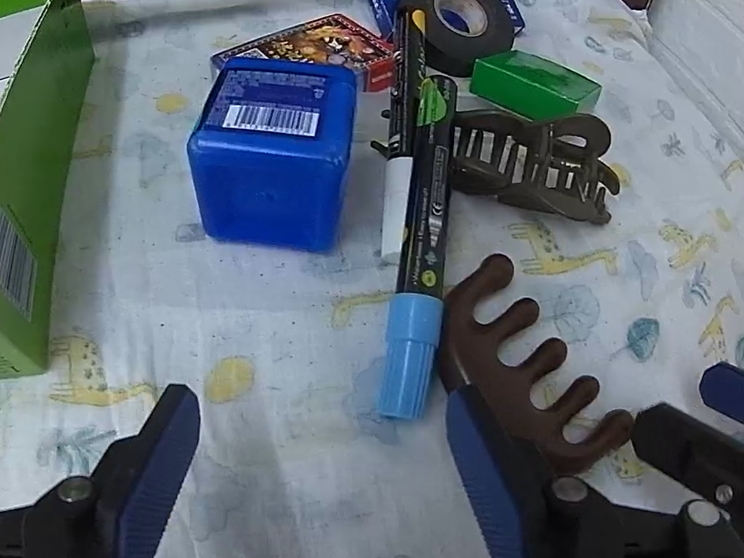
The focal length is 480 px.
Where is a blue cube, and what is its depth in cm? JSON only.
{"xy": [273, 150], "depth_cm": 14.4}
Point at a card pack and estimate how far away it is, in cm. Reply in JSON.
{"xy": [320, 42], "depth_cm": 23.7}
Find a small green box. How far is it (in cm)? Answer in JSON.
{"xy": [534, 79], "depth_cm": 21.2}
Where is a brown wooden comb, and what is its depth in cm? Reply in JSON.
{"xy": [525, 371], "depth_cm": 15.6}
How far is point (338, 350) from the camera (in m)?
0.165
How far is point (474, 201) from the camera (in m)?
0.207
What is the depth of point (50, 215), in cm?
17.3
